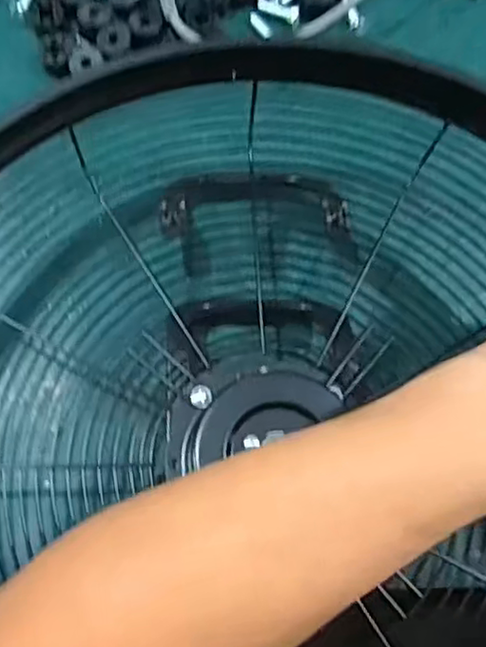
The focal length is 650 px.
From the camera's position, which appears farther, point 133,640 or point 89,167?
point 89,167

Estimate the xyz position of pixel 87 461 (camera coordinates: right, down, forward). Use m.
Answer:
(-0.100, 0.089, 0.402)

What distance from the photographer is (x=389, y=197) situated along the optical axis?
0.425 m

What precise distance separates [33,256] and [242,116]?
154 mm

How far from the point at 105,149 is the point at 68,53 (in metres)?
0.119

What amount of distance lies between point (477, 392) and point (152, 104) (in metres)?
0.246

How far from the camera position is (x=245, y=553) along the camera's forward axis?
0.805 feet

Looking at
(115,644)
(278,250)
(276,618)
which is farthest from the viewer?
(278,250)

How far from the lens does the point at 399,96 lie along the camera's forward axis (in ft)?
1.299

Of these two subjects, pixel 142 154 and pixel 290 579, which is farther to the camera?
pixel 142 154

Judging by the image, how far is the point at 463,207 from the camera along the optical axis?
1.358 feet

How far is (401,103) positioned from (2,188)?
0.237 m

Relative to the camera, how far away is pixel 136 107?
386 mm

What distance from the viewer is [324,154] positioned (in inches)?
16.56

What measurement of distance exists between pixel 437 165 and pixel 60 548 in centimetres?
30.7

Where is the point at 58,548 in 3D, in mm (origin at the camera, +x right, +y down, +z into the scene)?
(-77, 95, 259)

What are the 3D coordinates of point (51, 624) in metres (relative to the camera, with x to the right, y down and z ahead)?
(-0.070, 0.111, 0.225)

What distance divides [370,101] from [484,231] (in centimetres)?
10.4

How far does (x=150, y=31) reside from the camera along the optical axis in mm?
472

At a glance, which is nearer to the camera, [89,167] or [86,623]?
[86,623]

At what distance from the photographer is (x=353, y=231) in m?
0.440

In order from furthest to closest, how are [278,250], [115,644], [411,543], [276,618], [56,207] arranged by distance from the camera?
[278,250], [56,207], [411,543], [276,618], [115,644]

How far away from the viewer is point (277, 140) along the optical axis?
416 mm
